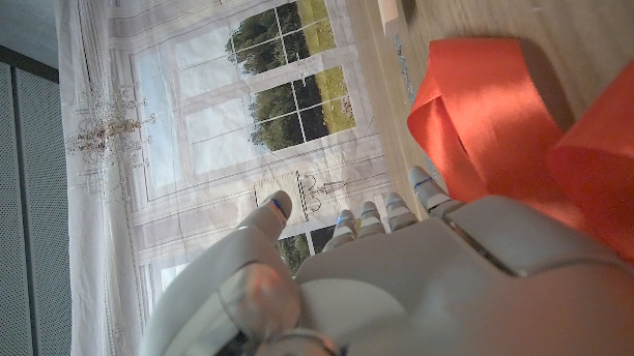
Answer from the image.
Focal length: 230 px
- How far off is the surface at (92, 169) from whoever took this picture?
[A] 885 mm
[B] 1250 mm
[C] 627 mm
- C
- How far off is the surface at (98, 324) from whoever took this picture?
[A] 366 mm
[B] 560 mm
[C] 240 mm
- B
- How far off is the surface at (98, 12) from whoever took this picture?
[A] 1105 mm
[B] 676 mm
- B
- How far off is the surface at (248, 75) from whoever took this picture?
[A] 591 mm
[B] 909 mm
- A
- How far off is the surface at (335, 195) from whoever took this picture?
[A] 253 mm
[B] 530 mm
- B
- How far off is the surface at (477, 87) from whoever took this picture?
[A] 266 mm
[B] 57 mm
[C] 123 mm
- C
